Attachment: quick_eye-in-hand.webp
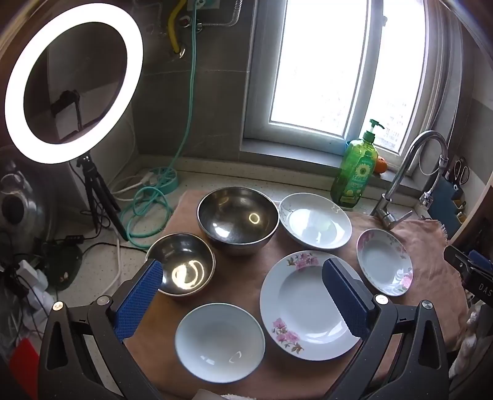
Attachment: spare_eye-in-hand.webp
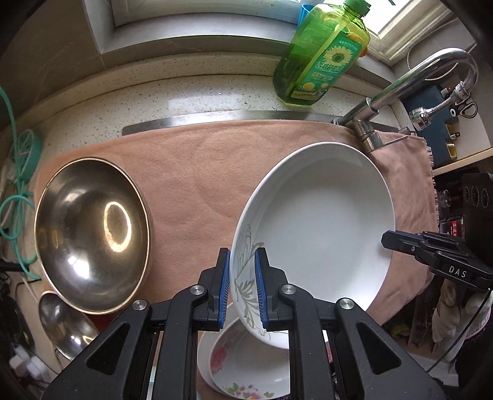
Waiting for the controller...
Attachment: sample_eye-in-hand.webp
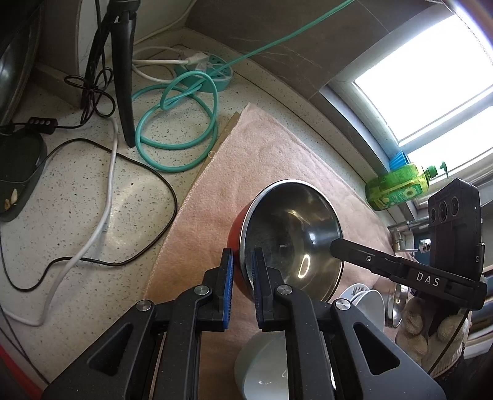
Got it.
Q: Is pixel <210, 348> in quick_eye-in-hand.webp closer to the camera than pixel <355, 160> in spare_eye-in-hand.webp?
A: No
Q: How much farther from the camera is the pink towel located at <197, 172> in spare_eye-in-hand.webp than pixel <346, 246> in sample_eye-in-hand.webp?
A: 2.9 in
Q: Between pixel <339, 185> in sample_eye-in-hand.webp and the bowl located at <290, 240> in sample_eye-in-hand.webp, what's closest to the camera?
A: The bowl located at <290, 240> in sample_eye-in-hand.webp
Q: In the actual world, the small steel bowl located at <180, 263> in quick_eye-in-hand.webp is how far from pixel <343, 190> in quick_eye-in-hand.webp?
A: 18.5 in
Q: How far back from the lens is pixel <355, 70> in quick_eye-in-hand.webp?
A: 17.4 in
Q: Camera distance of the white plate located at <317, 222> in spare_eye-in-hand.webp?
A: 5.9 in
